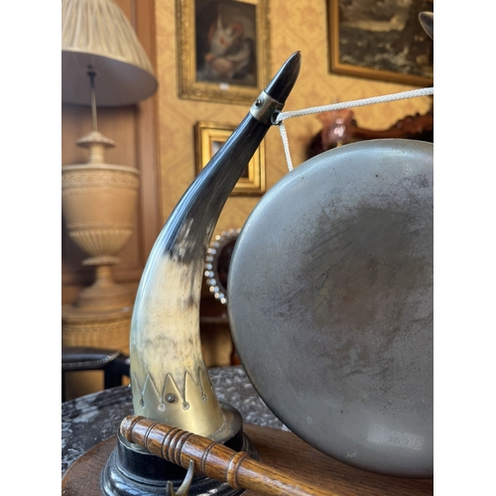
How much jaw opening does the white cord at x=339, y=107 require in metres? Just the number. 0.005
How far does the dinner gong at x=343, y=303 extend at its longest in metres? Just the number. 0.227
